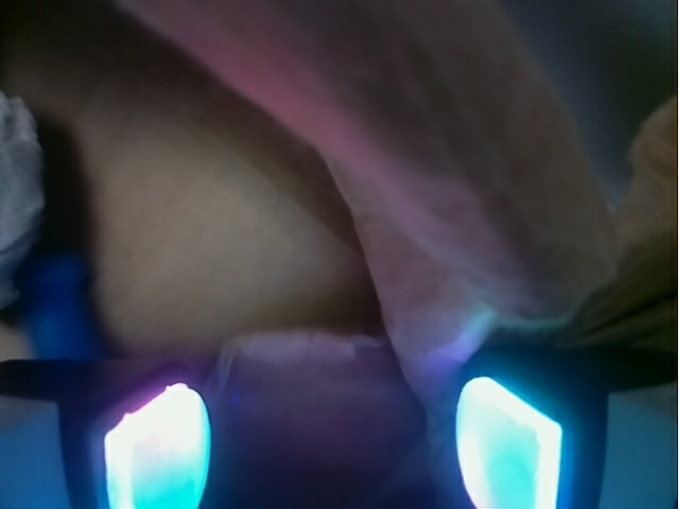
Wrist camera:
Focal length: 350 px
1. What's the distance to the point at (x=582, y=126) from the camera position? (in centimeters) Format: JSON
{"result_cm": 8.0}
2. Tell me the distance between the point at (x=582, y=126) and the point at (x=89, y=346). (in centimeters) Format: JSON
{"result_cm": 13.0}
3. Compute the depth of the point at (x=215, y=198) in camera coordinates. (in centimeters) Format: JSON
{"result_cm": 7.9}
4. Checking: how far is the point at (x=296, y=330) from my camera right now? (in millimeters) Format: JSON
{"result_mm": 83}
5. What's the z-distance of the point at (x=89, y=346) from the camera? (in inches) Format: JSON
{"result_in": 3.2}
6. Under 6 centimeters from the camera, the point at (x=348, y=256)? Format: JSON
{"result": false}
